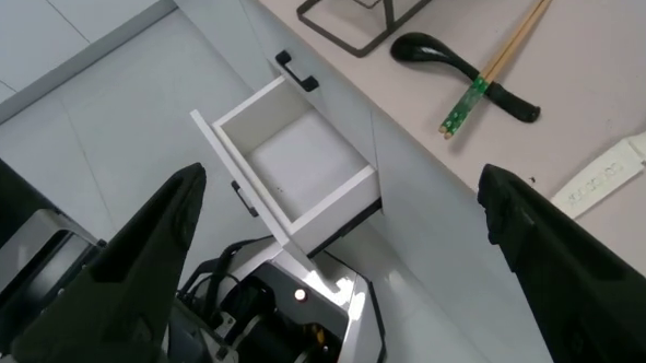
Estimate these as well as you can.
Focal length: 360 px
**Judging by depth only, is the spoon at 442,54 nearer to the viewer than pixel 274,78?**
yes

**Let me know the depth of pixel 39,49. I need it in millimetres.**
1518 mm

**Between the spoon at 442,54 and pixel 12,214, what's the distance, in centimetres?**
53.4 cm

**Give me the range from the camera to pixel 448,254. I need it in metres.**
0.570 m

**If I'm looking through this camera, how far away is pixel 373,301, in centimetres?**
84.7 cm

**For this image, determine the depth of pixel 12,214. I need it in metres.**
0.431 m

